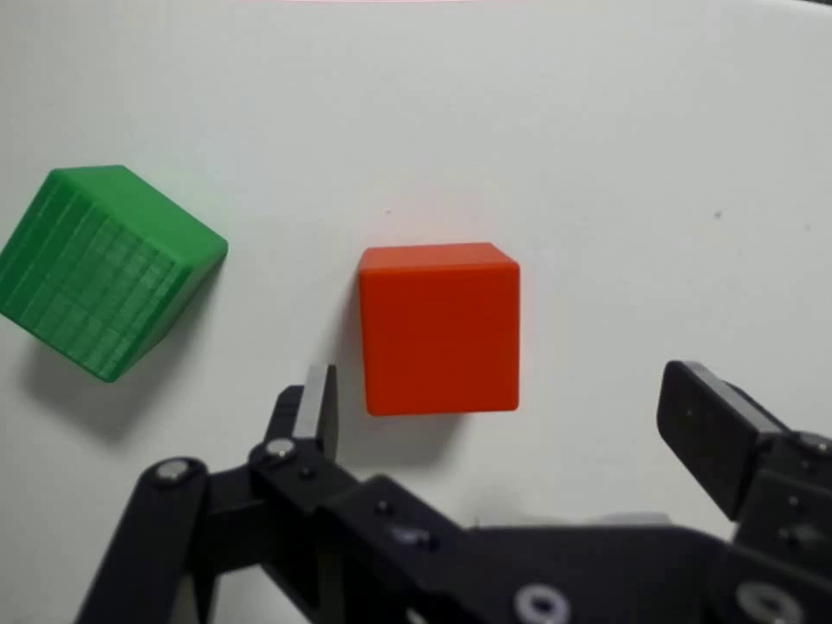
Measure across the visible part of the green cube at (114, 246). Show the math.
Physical size ≈ 6.4 cm
Endpoints: (48, 345), (154, 189)
Size in pixels = √((154 - 48)² + (345 - 189)²) = 189 px
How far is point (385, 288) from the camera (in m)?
0.180
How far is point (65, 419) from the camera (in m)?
0.245
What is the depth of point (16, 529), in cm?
25.7
